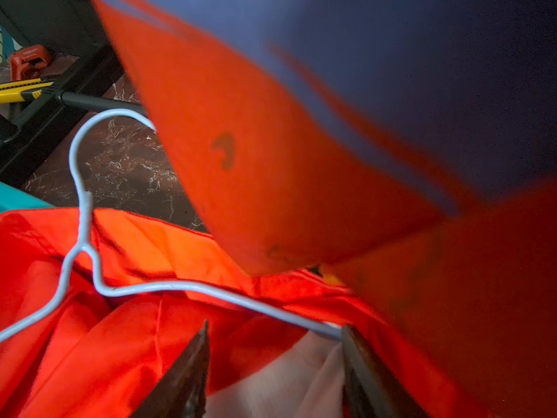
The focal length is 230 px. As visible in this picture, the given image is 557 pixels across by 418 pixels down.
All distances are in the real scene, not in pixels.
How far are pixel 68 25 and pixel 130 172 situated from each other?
0.282 metres

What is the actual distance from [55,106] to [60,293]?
31.5 cm

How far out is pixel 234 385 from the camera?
0.102m

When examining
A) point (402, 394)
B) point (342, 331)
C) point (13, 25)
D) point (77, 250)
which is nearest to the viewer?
point (402, 394)

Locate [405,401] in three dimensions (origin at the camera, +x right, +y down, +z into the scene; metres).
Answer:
(0.033, 0.046, 0.062)

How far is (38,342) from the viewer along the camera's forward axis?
13.4cm

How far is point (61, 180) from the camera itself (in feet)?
0.975

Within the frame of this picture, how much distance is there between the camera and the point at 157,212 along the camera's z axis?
10.61 inches

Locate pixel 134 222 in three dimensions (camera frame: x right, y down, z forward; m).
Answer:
(-0.087, 0.007, 0.139)

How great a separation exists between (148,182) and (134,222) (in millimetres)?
173

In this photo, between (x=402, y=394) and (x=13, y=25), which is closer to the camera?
(x=402, y=394)

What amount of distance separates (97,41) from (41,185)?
0.796 feet

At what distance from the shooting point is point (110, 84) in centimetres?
38.2

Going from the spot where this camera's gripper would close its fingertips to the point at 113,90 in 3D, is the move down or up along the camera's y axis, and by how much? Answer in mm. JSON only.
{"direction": "up", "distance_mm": 231}

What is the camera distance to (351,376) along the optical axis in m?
0.087

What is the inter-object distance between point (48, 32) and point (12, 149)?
0.251 m

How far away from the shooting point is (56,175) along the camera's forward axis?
30.2 cm

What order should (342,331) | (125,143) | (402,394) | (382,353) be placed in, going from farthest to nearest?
(125,143) → (382,353) → (342,331) → (402,394)

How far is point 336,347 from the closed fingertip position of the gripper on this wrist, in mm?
33

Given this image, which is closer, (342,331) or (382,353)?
(342,331)

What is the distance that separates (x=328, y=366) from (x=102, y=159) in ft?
1.167

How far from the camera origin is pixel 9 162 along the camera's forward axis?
0.926ft

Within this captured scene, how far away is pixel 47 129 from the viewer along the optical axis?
0.312m

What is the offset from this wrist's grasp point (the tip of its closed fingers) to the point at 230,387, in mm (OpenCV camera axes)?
(-20, 22, 5)

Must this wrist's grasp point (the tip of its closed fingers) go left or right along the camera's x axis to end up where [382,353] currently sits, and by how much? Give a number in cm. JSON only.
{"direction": "right", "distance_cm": 5.2}

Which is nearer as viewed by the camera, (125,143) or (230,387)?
(230,387)

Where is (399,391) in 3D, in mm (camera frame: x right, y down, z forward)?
(33, 46, 64)
